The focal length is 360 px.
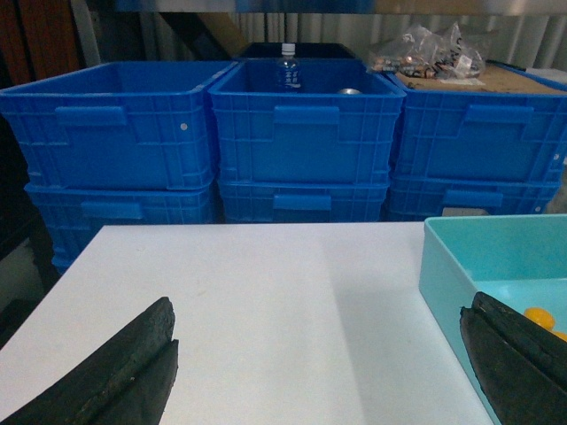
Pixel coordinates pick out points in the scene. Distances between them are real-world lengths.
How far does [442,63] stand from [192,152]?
565mm

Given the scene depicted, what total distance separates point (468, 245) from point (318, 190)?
0.869 feet

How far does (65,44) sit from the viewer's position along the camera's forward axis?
0.829 meters

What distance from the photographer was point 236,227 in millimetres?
601

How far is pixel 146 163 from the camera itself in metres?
0.568

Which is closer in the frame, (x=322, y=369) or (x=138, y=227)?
(x=322, y=369)

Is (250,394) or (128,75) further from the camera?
(128,75)

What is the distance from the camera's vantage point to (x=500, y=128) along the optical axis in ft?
1.980

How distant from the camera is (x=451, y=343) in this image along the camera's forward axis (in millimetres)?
384

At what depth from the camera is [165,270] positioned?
19.80 inches

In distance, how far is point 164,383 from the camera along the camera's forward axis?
90 mm

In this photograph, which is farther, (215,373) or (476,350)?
(215,373)

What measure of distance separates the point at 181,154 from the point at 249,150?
110 mm

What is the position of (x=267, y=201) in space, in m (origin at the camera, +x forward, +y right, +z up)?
(0.644, -0.042, 0.037)

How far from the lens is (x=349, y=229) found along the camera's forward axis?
1.954 ft

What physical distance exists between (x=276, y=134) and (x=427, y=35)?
1.436ft

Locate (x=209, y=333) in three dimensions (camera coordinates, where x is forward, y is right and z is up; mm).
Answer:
(405, -92, -126)
